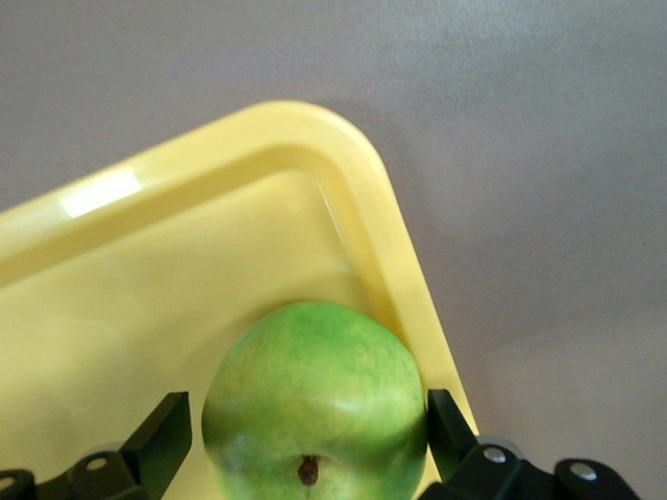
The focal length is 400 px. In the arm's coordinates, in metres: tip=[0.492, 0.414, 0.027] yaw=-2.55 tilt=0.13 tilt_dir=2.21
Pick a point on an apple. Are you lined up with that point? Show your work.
Apple: at (314, 416)
Going straight down, the gripper lands at: (309, 398)
Error right in the picture: about 0.004 m
Error up in the picture: about 0.022 m, ignoring height (the point only appears below the landing spot because of the viewpoint)
Picture right, in the arm's axes = (cos(yaw), sin(yaw)) = (cos(-2.55), sin(-2.55)) = (-0.830, -0.558)
Picture up, in the arm's axes = (-sin(yaw), cos(yaw)) = (0.558, -0.830)
Move = error right * picture right + error up * picture up = 0.004 * (-0.830, -0.558) + 0.022 * (0.558, -0.830) = (0.009, -0.020) m
New position = tip + move = (0.492, 0.414) + (0.009, -0.020) = (0.501, 0.394) m
Distance to move = sqrt(0.009^2 + (-0.020)^2) = 0.022 m
Lined up (within 0.02 m)? 0.022 >= 0.02, so no
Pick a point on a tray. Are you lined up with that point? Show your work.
Tray: at (140, 268)
Going straight down, the gripper lands at: (309, 398)
Error right in the picture: about -0.072 m
Error up in the picture: about 0.050 m
Picture right, in the arm's axes = (cos(yaw), sin(yaw)) = (cos(-2.55), sin(-2.55)) = (-0.830, -0.558)
Picture up, in the arm's axes = (-sin(yaw), cos(yaw)) = (0.558, -0.830)
Move = error right * picture right + error up * picture up = -0.072 * (-0.830, -0.558) + 0.050 * (0.558, -0.830) = (0.088, -0.001) m
New position = tip + move = (0.492, 0.414) + (0.088, -0.001) = (0.580, 0.413) m
Distance to move = sqrt(0.088^2 + (-0.001)^2) = 0.088 m
Lined up (within 0.02 m)? 0.088 >= 0.02, so no
